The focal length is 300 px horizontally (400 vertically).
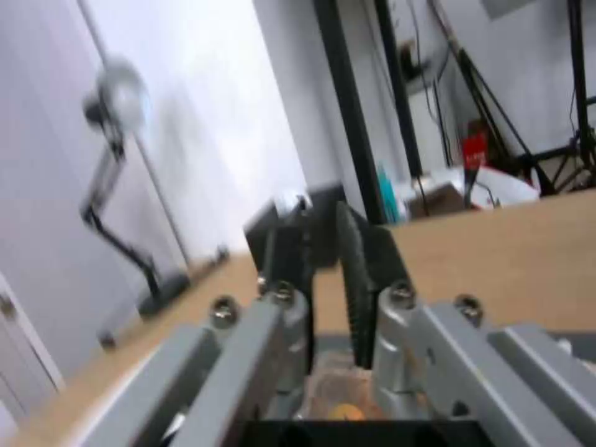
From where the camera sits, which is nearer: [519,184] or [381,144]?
[381,144]

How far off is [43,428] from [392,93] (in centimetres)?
139.8

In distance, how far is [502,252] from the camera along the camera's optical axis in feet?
1.441

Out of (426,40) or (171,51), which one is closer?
(171,51)

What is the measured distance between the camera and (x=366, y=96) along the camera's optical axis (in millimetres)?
1136

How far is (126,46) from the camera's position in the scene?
83.7 cm

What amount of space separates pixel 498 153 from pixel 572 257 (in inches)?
88.83

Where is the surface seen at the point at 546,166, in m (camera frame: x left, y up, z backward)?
(-1.853, 0.303, -2.256)

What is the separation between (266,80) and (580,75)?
1676 mm

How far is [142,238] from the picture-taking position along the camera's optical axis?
3.449ft

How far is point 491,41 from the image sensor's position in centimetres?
225.0

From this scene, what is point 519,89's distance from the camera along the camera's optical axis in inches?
89.67

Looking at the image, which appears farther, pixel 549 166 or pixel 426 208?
pixel 549 166

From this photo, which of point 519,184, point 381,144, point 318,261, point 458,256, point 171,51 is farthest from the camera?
point 519,184

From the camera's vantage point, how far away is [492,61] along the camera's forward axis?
2.290 m

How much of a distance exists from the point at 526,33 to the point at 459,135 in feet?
2.346

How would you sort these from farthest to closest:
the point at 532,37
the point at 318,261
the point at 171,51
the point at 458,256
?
the point at 532,37 → the point at 171,51 → the point at 318,261 → the point at 458,256

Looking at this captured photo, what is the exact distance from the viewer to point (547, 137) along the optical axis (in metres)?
2.294

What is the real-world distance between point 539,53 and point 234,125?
8.034 feet

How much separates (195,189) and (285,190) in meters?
0.312

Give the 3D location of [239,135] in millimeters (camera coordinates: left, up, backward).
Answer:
(148, 161, -757)

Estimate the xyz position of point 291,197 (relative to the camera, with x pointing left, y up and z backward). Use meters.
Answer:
(0.017, 0.040, -0.671)

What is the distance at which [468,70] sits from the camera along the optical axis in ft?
7.236
